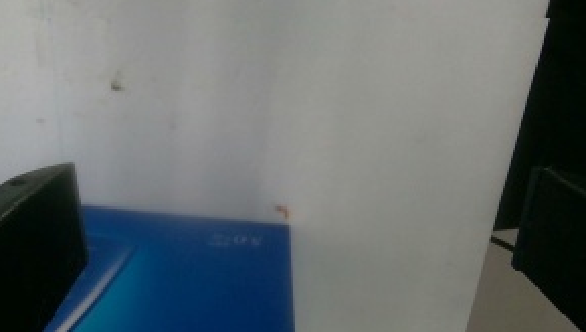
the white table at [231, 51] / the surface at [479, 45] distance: 15 centimeters
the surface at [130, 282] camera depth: 22 centimeters
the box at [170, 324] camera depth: 19 centimeters
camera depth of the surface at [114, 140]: 28 centimeters
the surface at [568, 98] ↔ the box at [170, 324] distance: 30 centimeters
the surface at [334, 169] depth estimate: 30 centimeters
